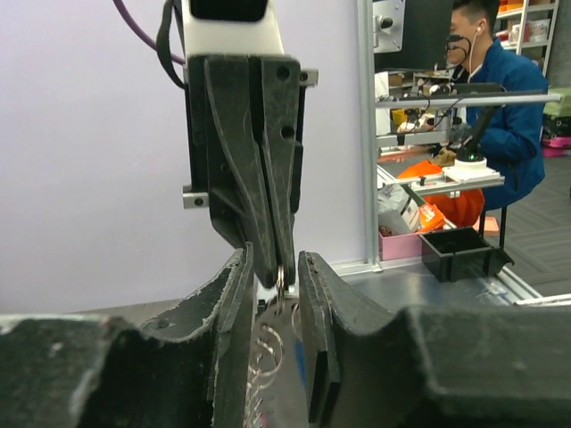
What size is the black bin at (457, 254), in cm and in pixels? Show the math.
Real size ≈ 17.2 cm
Opposite edges: (422, 259), (500, 248)
Apparent size = √((500 - 422)² + (259 - 248)²) = 79 px
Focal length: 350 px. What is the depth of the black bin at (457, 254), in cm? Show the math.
Distance = focal length × real size / apparent size = 350 × 17.2 / 79 = 76.2 cm
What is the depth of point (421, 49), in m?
0.811
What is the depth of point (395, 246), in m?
0.900
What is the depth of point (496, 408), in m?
0.030
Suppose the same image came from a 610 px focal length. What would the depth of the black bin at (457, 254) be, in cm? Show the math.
Distance = focal length × real size / apparent size = 610 × 17.2 / 79 = 132.8 cm
